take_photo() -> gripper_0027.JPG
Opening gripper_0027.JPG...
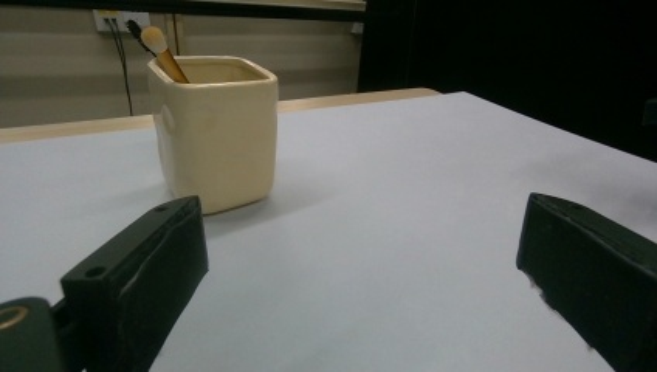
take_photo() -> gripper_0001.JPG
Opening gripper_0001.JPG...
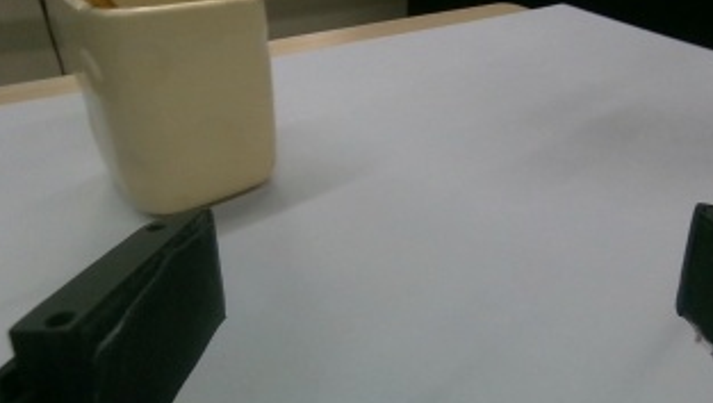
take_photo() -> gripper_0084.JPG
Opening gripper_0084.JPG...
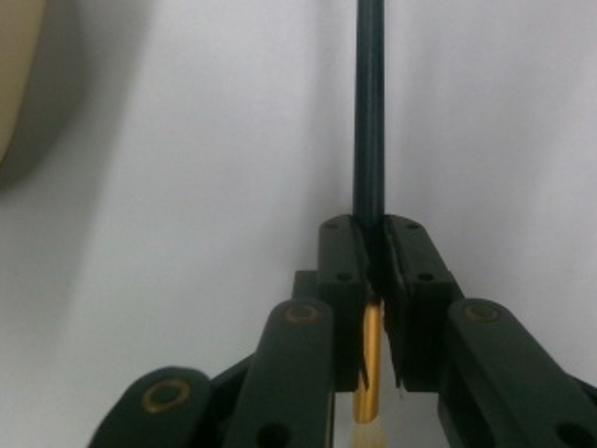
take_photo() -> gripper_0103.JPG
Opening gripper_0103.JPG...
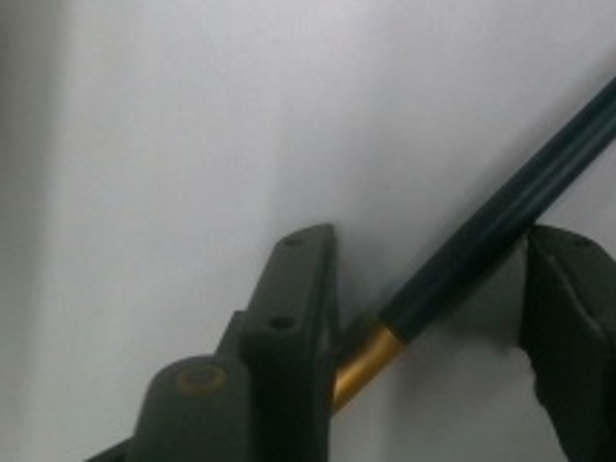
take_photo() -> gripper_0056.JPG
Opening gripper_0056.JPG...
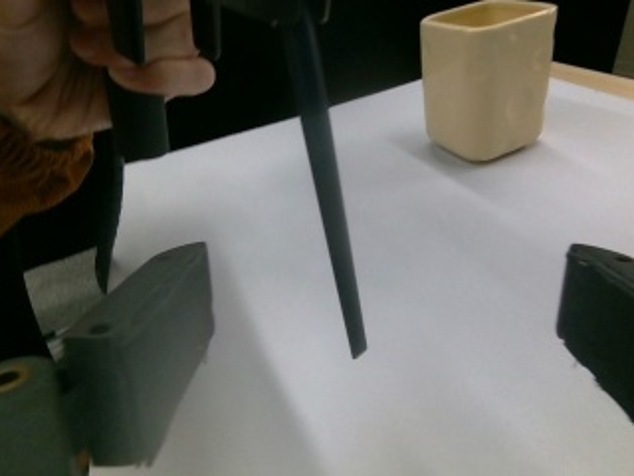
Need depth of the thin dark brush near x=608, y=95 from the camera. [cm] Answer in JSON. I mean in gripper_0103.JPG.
{"value_cm": 9.8}
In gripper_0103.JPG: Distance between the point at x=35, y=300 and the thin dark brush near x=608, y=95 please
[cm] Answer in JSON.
{"value_cm": 10.5}
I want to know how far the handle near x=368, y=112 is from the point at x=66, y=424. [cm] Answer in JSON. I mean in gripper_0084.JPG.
{"value_cm": 12.7}
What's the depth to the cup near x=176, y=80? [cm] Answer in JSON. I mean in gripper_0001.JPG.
{"value_cm": 23.3}
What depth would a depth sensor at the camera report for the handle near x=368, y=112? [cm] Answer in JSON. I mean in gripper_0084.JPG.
{"value_cm": 8.7}
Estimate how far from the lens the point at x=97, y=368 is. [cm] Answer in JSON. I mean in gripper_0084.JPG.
{"value_cm": 12.6}
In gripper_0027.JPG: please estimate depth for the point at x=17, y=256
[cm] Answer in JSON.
{"value_cm": 22.3}
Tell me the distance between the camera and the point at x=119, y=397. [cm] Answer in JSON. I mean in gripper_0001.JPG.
{"value_cm": 6.6}
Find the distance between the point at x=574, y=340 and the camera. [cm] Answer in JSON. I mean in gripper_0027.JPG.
{"value_cm": 21.8}
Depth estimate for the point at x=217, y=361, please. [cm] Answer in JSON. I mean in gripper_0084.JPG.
{"value_cm": 12.5}
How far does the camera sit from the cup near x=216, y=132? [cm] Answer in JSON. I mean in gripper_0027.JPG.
{"value_cm": 23.9}
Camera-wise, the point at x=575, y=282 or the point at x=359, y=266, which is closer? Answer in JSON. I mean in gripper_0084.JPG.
{"value": "point at x=359, y=266"}
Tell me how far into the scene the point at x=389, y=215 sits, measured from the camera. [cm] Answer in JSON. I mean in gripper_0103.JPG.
{"value_cm": 10.6}
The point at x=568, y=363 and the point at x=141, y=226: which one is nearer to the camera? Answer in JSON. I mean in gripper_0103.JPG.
{"value": "point at x=568, y=363"}
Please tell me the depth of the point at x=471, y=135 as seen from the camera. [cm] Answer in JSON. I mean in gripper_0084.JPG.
{"value_cm": 11.6}
